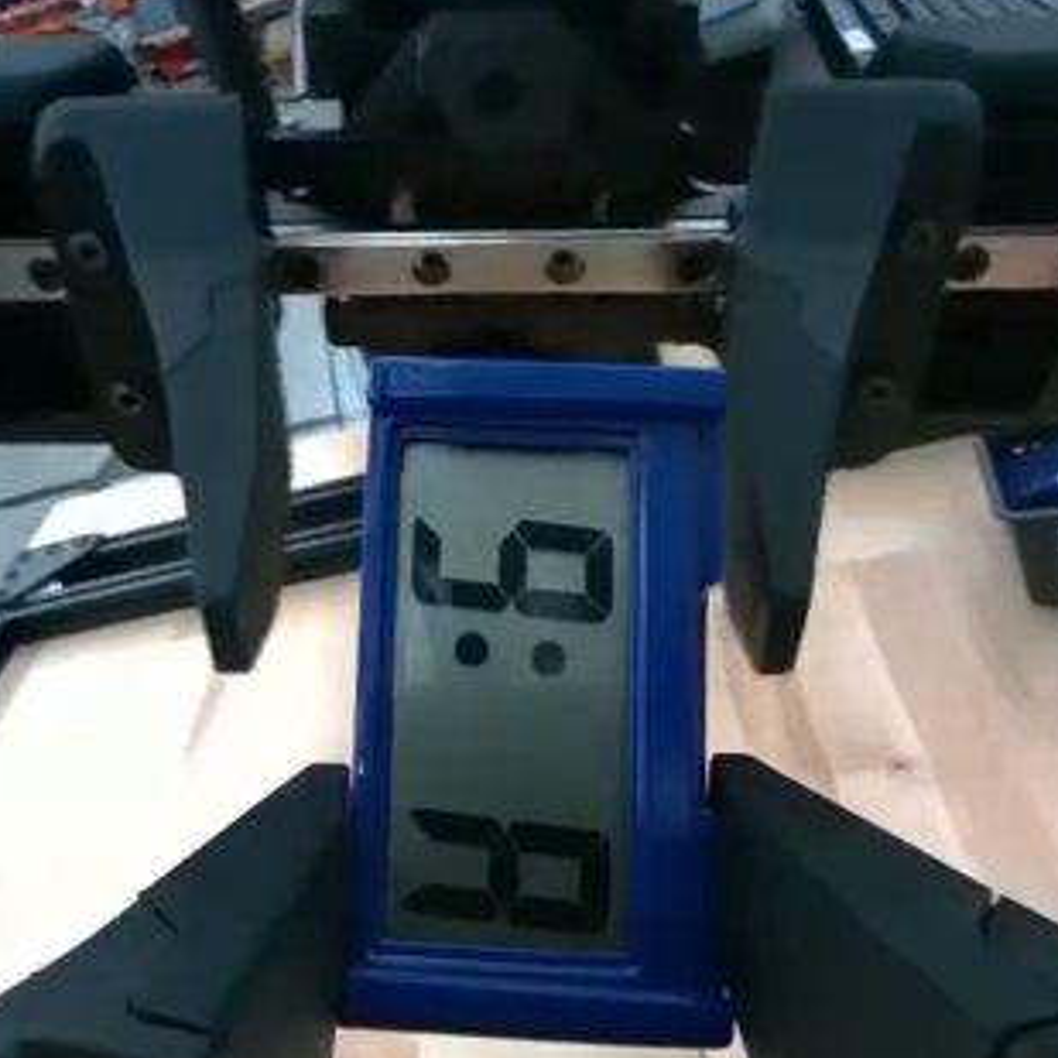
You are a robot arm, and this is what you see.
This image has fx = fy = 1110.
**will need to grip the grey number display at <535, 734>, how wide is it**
Approx. 2.1 centimetres

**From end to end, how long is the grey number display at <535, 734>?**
Approx. 4.4 centimetres

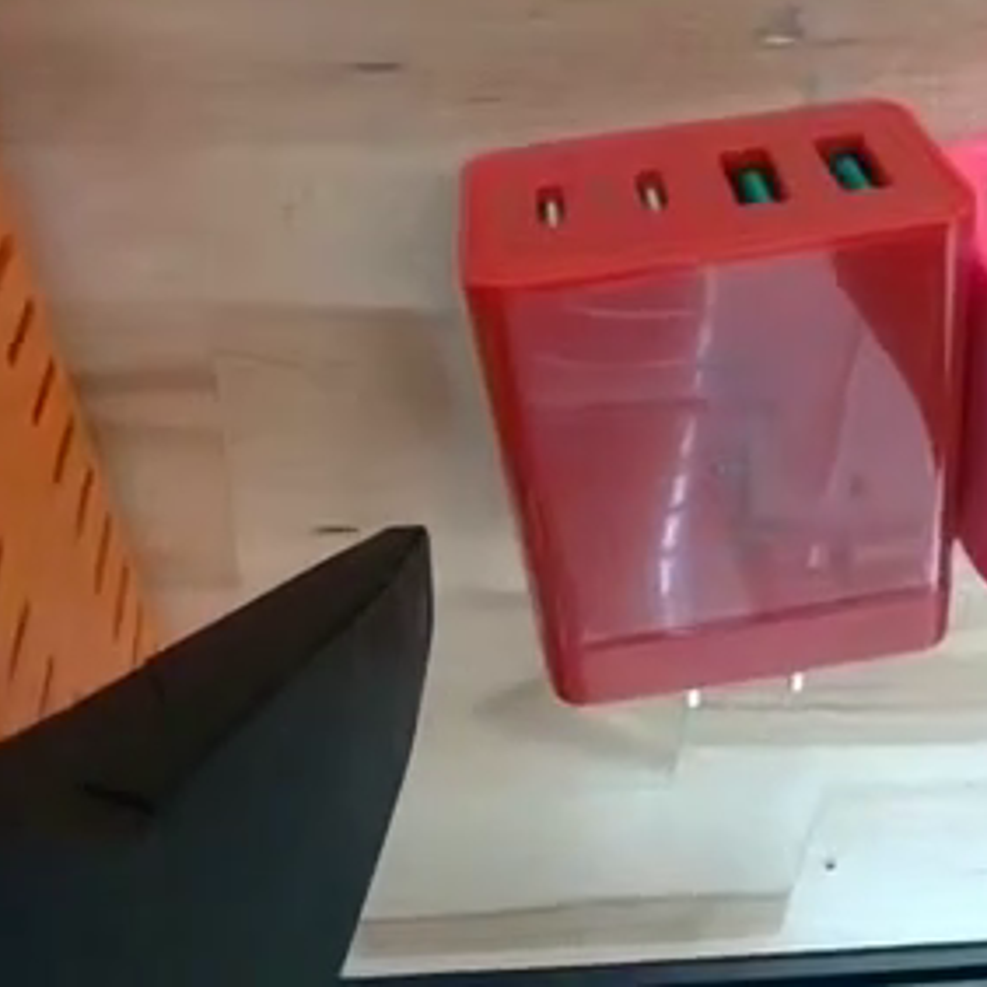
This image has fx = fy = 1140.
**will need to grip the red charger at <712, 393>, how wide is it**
Approx. 4.3 centimetres

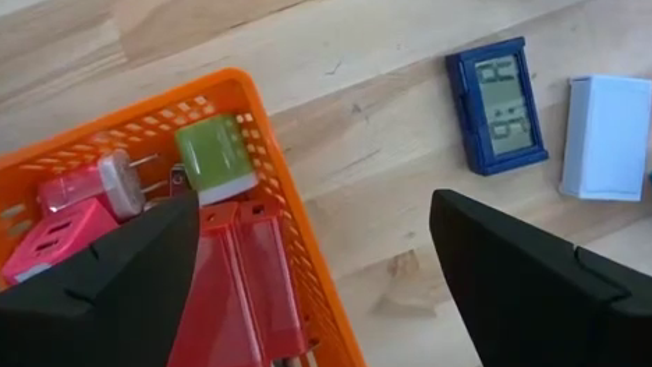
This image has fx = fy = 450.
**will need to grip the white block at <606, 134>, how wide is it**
Approx. 3.8 centimetres

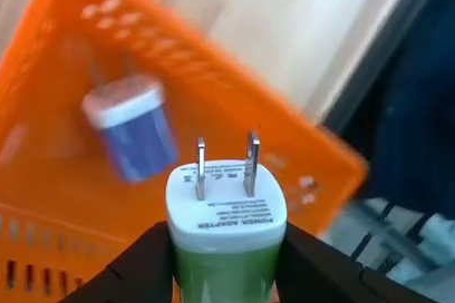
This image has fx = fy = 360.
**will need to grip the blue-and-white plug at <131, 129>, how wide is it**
Approx. 2.4 centimetres

